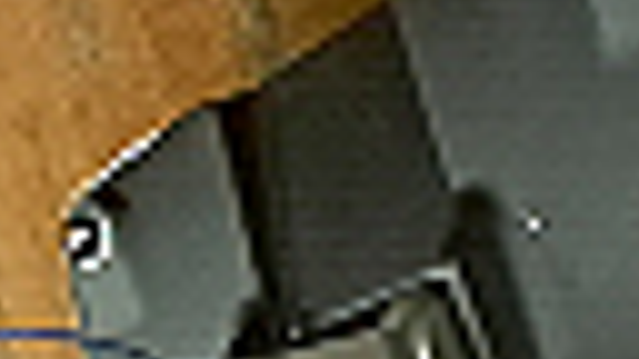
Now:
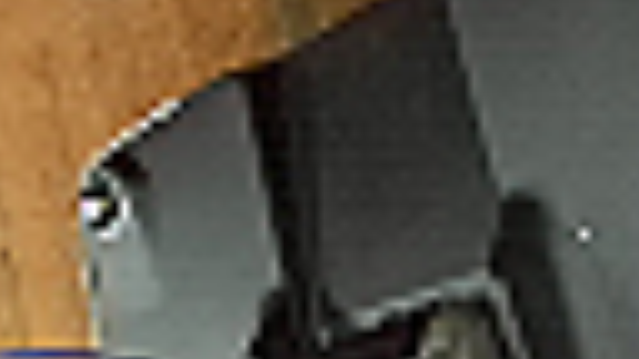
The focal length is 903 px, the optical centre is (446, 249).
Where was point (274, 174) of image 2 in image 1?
[245, 189]
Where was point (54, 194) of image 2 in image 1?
[44, 245]
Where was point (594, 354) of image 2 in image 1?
[543, 328]
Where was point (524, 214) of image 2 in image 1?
[474, 206]
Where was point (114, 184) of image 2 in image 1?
[99, 215]
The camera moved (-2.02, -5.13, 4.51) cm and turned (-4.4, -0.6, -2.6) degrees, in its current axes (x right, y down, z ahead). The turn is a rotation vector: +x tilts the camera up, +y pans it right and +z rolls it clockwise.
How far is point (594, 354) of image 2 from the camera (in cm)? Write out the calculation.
Same point in image 1: (543, 328)
Lens distortion: small
With the camera's turn undone = (543, 328) rotated by (4.4, 0.6, 2.6) degrees = (550, 263)
Disparity in y = 263 - 354 = -91 px
Pixels from centre = 263 - 249 = 14 px
Depth = (focal length · move down - pixels from centre · move ahead) / disparity = (903 · (-5.13) - 14 · 4.51) / (-91) = (-4632.39 - 63.14) / (-91) = -4695.53 / (-91) = 51.6 cm
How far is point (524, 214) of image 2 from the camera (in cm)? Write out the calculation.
Same point in image 1: (474, 206)
Lens distortion: small
With the camera's turn undone = (474, 206) rotated by (4.4, 0.6, 2.6) degrees = (487, 138)
Disparity in y = 138 - 214 = -76 px
Pixels from centre = 138 - 249 = -111 px
Depth = (focal length · move down - pixels from centre · move ahead) / disparity = (903 · (-5.13) - (-111) · 4.51) / (-76) = (-4632.39 - (-500.61)) / (-76) = -4131.78 / (-76) = 54.4 cm
